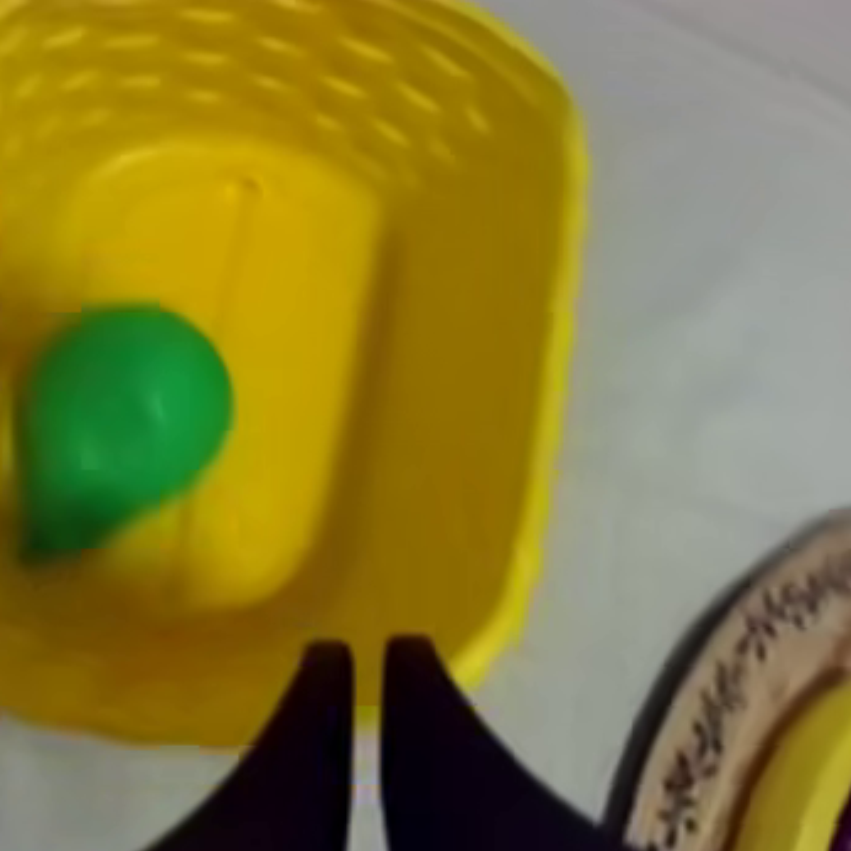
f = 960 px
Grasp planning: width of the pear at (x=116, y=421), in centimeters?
Around 7.0 centimeters across.

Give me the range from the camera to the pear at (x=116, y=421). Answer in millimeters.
Somewhere near 281 millimeters.

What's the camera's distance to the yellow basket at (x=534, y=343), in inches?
The depth is 10.4 inches.

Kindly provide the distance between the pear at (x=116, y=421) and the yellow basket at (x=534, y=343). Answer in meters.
Approximately 0.126 meters.

